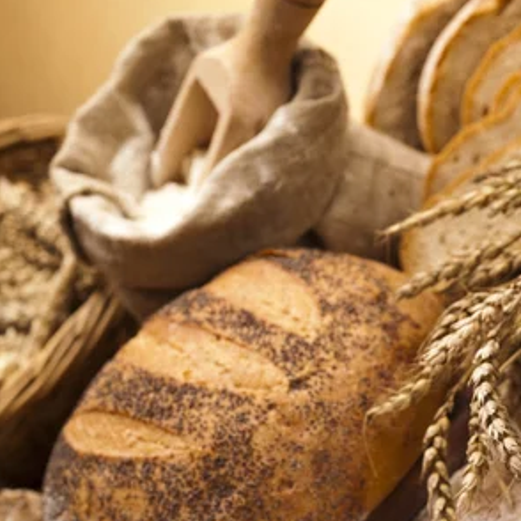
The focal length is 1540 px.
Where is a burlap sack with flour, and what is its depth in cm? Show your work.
Pixel: (233, 190)
Opposite edges: (73, 222), (346, 105)
Span in the image = sqrt((346 - 73)^2 + (222 - 105)^2) = 297 px
True span ≈ 19.4 cm
Depth = focal length * true span / span in the image = 1540 * 19.4 / 297 = 100.6 cm
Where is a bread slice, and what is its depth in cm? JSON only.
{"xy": [427, 27], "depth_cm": 106.0}
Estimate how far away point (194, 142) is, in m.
1.072
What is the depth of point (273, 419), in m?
0.888
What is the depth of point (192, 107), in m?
1.052
